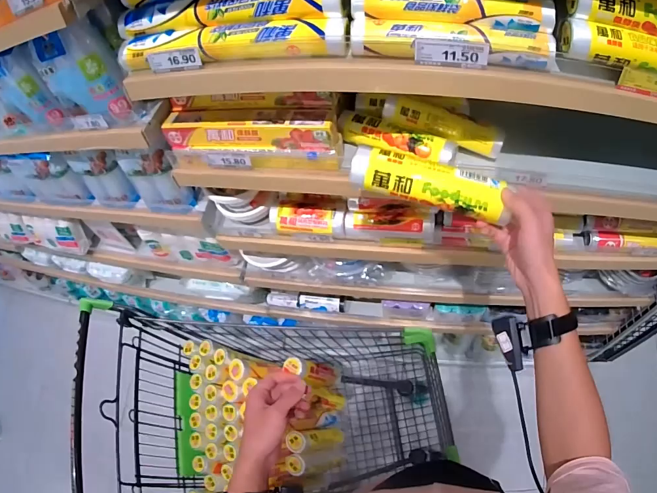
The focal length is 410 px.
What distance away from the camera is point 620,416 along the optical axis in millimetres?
1417

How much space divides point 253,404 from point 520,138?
58.4cm

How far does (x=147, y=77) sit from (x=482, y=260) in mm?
751

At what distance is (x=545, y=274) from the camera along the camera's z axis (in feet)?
1.39

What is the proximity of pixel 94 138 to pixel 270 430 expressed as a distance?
649 millimetres

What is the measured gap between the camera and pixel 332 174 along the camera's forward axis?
0.68m

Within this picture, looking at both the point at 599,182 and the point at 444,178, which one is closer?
the point at 444,178

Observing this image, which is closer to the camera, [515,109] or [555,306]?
[555,306]

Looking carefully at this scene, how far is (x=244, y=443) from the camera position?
46.9cm

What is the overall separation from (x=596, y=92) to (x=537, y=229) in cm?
21.8

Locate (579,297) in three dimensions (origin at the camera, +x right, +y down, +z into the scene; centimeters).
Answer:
(70.1, 15.6, 98.0)

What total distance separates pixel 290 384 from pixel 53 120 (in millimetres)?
697

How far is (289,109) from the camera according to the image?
64.6cm

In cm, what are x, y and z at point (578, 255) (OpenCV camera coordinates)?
(55.7, 3.0, 78.3)

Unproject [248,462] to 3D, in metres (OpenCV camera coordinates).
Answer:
(-0.105, 0.271, 0.450)

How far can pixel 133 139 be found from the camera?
69.4 centimetres

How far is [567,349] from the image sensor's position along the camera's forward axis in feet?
1.30

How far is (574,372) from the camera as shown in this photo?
1.264 ft

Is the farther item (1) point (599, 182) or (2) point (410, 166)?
(1) point (599, 182)

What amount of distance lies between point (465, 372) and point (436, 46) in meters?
1.38

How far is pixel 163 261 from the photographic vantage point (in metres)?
1.16
